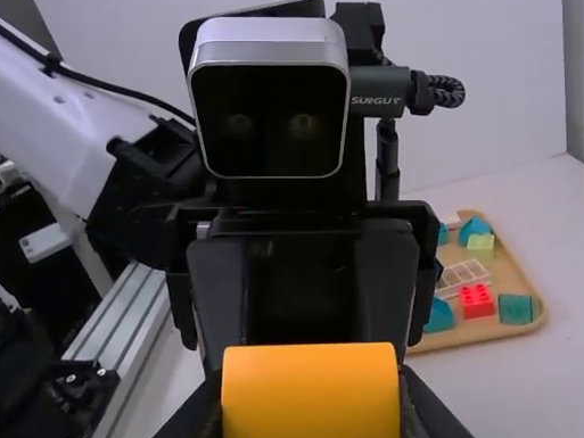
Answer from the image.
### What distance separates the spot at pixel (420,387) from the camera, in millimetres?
79 millimetres

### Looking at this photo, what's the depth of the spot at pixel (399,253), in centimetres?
14.1 centimetres

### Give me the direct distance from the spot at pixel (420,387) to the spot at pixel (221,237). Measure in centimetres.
8.7 centimetres

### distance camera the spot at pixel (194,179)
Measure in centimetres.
24.4 centimetres

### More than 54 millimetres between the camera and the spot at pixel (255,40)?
Yep

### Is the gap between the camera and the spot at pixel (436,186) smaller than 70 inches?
Yep

